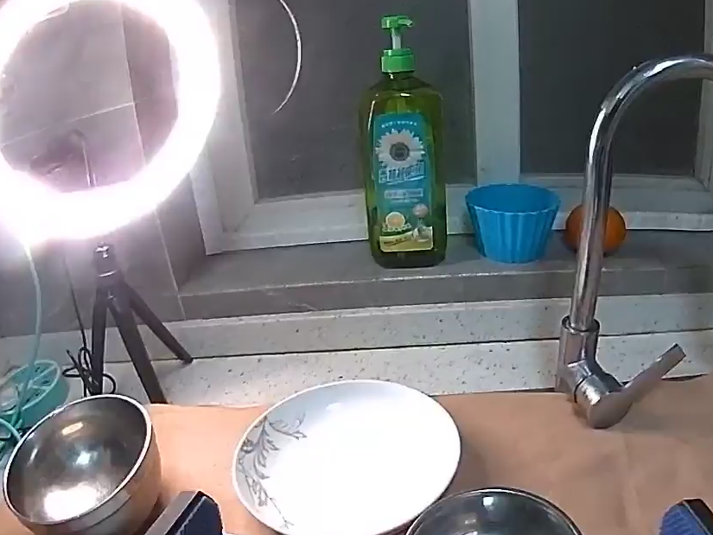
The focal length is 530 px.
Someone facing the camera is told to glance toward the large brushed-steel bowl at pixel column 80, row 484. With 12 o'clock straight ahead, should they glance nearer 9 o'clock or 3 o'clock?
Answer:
3 o'clock
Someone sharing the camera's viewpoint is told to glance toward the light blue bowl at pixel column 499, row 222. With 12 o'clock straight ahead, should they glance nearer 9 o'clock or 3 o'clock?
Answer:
3 o'clock
